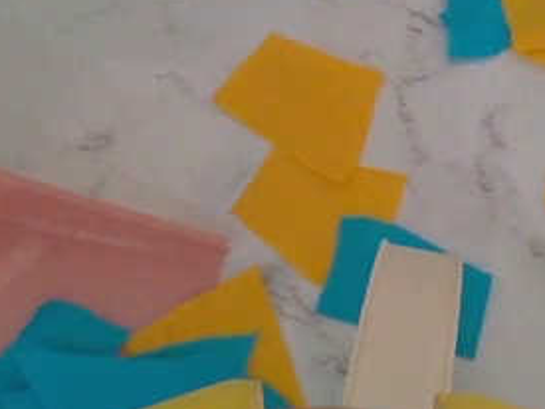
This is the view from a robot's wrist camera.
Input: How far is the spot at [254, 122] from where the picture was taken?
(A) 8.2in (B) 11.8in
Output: (B) 11.8in
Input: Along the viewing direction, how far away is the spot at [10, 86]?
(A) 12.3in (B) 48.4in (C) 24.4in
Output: (A) 12.3in
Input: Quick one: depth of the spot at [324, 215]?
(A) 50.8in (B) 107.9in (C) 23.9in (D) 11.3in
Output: (D) 11.3in
